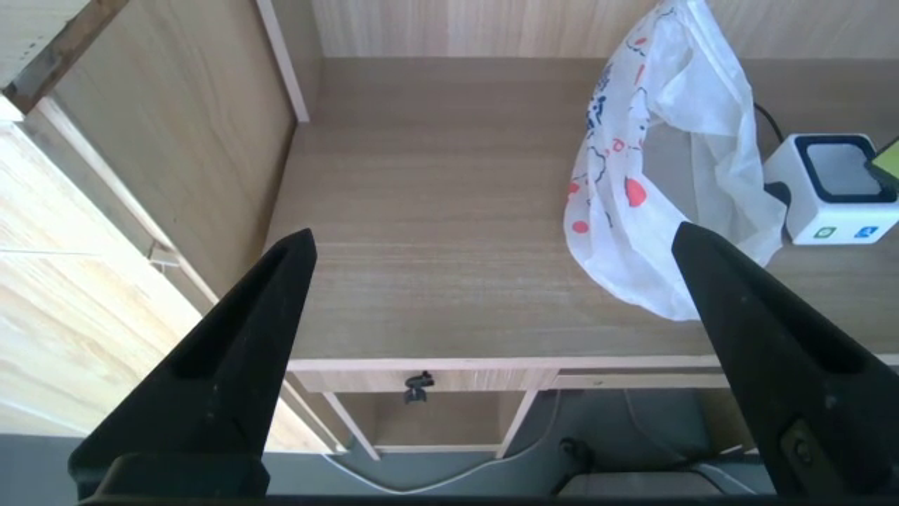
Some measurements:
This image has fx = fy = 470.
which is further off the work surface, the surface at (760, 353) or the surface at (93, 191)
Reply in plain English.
It's the surface at (760, 353).
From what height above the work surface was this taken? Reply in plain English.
It's 40.0 cm up.
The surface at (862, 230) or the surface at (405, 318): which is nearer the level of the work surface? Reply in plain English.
It's the surface at (405, 318).
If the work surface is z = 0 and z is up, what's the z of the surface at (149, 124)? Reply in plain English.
It's 17.2 cm up.
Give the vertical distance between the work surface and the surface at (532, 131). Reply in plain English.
Its height is 0.0 cm.
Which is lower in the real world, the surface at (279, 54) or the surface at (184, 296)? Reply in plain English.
The surface at (184, 296) is lower.
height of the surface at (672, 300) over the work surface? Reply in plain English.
Its height is 4.1 cm.
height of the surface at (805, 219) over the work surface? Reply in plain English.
Its height is 3.4 cm.
